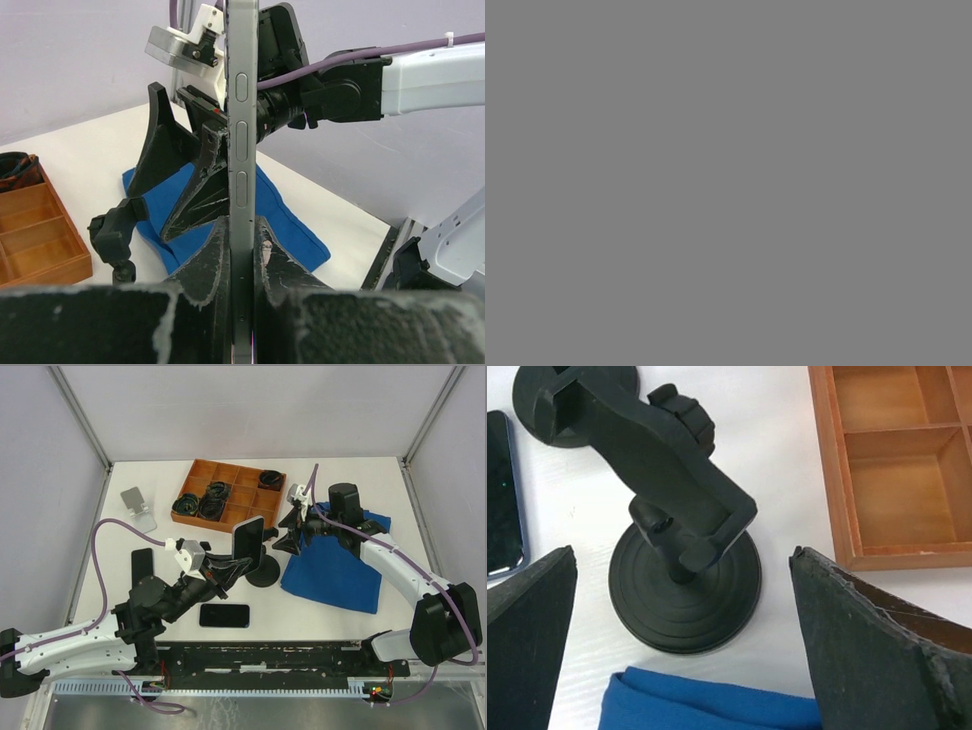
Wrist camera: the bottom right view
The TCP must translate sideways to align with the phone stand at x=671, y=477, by 0.4cm left.
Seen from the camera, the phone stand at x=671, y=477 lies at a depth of 14.6cm.
